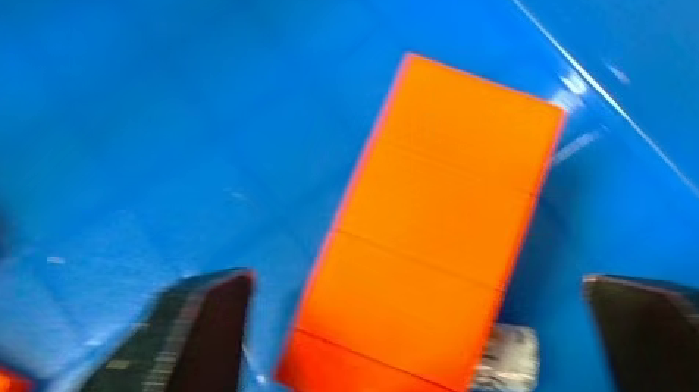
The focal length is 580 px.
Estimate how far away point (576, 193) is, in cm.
12.9
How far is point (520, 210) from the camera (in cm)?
10.4
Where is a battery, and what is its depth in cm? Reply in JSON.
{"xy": [511, 358], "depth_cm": 11.3}
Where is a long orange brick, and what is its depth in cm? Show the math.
Pixel: (423, 259)
Edge pixels: (330, 230), (505, 292)
Size in pixels = √((505 - 330)² + (292 - 230)²) = 186 px
Actual size ≈ 3.2 cm
Depth = focal length · actual size / size in pixels = 580 · 3.2 / 186 = 10.0 cm
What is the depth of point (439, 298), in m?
0.099
